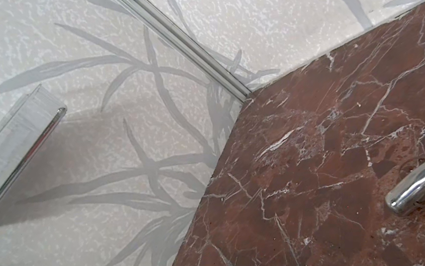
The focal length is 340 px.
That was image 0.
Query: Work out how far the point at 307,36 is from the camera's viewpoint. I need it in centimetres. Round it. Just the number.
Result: 69
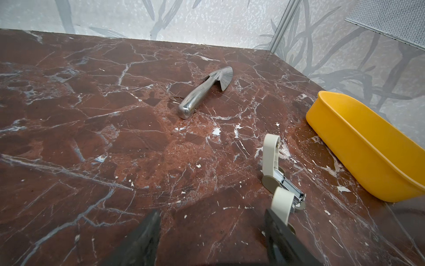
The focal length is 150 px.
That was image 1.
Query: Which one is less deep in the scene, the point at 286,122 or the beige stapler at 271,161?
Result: beige stapler at 271,161
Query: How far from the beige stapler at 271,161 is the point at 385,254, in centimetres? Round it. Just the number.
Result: 20
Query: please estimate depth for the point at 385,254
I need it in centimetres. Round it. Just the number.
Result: 20
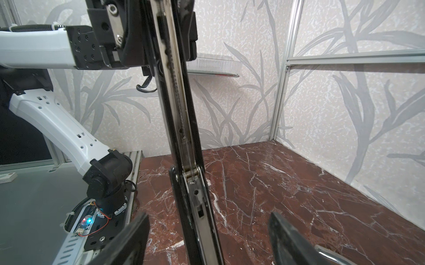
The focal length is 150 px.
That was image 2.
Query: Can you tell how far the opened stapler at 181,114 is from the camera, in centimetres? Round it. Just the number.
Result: 12
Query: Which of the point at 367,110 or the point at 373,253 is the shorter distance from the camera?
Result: point at 373,253
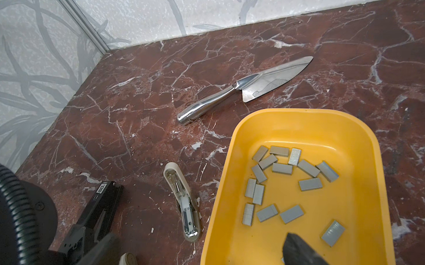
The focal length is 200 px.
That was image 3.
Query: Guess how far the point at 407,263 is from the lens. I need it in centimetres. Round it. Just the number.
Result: 22
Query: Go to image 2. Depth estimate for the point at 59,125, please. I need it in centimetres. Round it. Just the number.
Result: 32
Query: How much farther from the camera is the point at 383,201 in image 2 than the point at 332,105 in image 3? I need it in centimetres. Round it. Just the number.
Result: 12
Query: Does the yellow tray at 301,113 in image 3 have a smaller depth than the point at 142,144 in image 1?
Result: nope
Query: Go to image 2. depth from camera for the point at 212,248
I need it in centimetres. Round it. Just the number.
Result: 13
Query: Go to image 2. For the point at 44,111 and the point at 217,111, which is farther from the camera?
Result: point at 217,111
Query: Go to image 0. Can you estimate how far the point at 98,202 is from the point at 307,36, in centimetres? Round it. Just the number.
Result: 54
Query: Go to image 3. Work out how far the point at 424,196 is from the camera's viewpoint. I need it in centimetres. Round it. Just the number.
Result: 24
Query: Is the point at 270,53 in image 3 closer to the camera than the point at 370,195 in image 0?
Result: nope
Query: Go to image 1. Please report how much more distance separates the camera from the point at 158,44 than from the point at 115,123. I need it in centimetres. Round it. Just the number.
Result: 22
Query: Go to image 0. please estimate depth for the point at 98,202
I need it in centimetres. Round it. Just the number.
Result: 73
